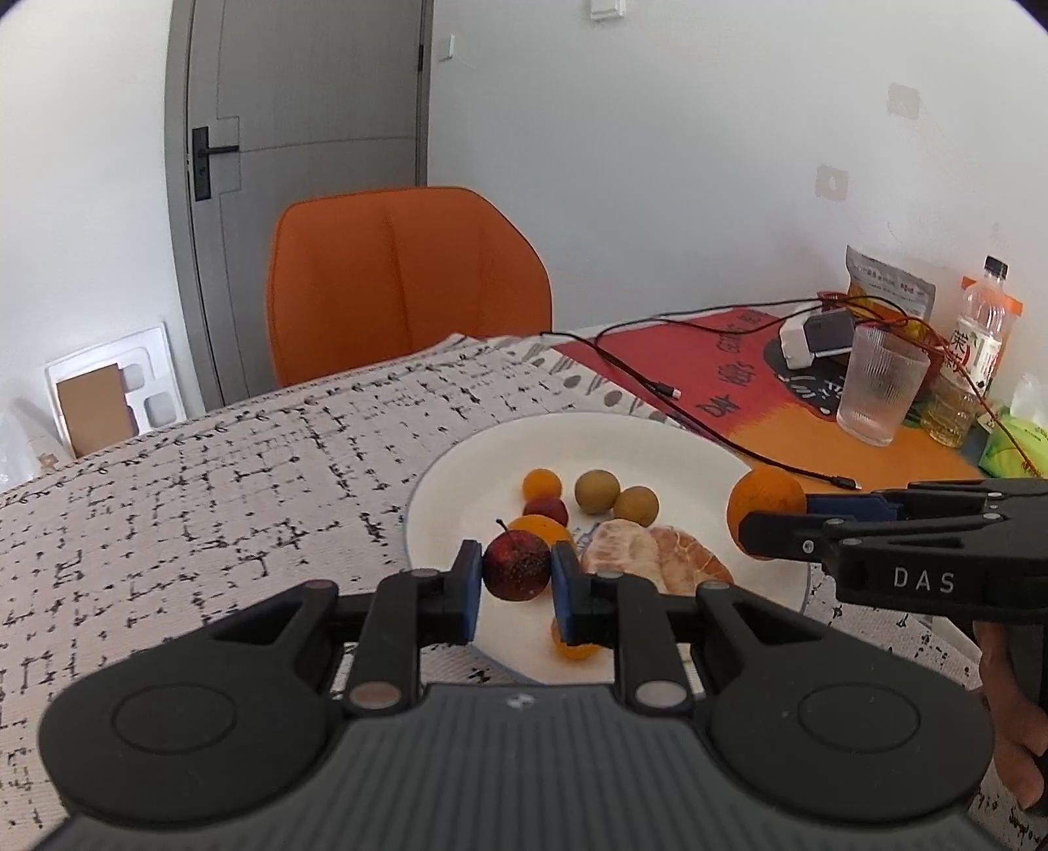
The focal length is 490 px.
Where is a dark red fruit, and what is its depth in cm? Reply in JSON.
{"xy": [515, 562], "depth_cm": 13.4}
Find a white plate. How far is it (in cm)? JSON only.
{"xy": [471, 486], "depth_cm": 27.5}
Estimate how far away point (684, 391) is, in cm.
46.1
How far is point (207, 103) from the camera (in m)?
0.963
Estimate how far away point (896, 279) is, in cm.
48.7
